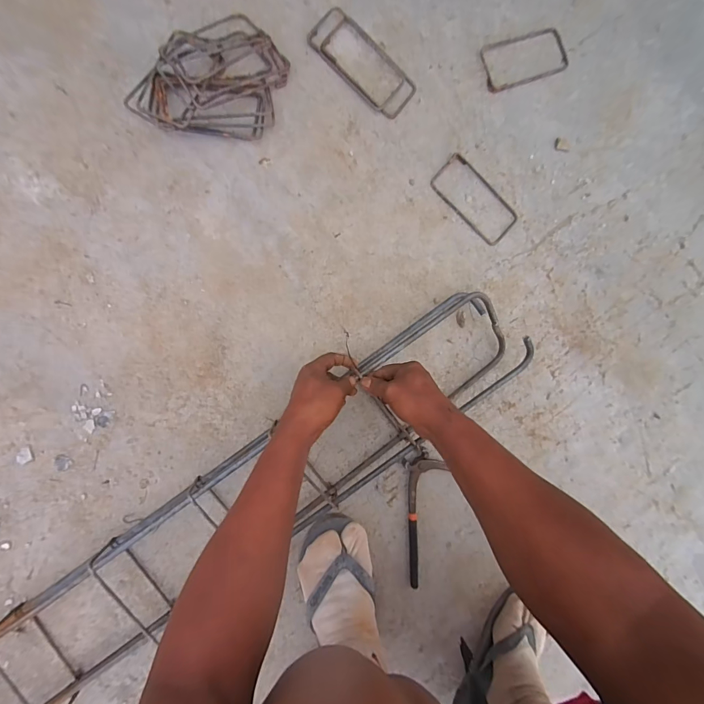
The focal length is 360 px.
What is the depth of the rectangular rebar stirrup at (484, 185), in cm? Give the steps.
Edges: (440, 167), (507, 234)
Real span ~ 15.0 cm
Span in the image = sqrt((507 - 440)**2 + (234 - 167)**2) = 95 px
Distance = focal length * real span / span in the image = 360 * 15.0 / 95 = 56.8 cm
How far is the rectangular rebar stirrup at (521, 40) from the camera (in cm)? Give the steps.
Edges: (484, 70), (565, 48)
Real span ~ 13.5 cm
Span in the image = sqrt((565 - 484)**2 + (70 - 48)**2) = 84 px
Distance = focal length * real span / span in the image = 360 * 13.5 / 84 = 57.9 cm
